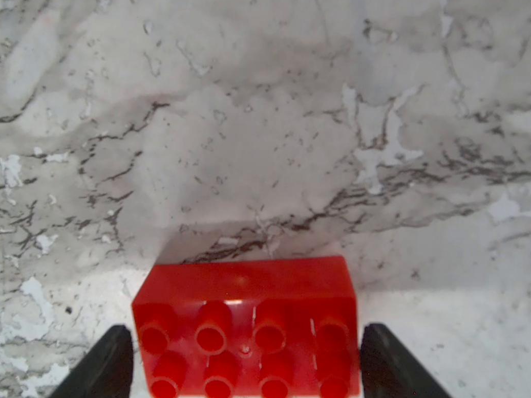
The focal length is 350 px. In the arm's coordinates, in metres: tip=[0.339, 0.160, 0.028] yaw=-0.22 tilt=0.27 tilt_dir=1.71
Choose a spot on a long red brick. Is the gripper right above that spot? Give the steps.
Long red brick: at (246, 314)
Going straight down, the gripper lands at: (239, 346)
Gap right in the picture ≈ 0.002 m
Gap up in the picture ≈ 0.010 m
Picture right, in the arm's axes = (cos(yaw), sin(yaw)) = (cos(-0.22), sin(-0.22)) = (0.976, -0.218)
Picture up, in the arm's axes = (-sin(yaw), cos(yaw)) = (0.218, 0.976)
Move = gap right × picture right + gap up × picture up = 0.002 × (0.976, -0.218) + 0.010 × (0.218, 0.976) = (0.004, 0.009) m
New position = tip + move = (0.339, 0.160) + (0.004, 0.009) = (0.343, 0.169) m
Length of the move = √(0.004² + 0.009²) = 0.010 m
Lined up (within 0.02 m)? 0.010 < 0.02, so yes
